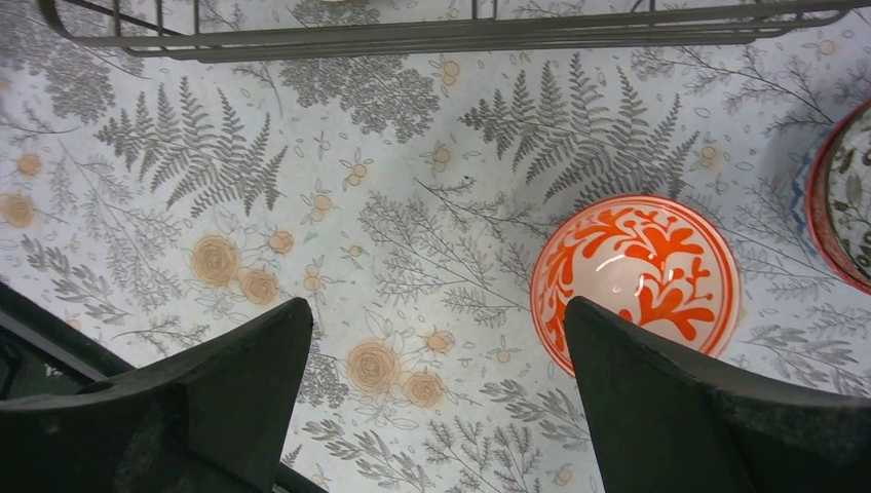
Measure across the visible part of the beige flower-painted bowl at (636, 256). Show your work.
Real span ≈ 11.3 cm
Edge pixels: (530, 294), (735, 266)
Span in the image = √((735 − 530)² + (294 − 266)²) = 207 px
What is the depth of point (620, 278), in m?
0.294
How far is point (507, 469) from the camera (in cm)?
32.9
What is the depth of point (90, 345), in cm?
36.2
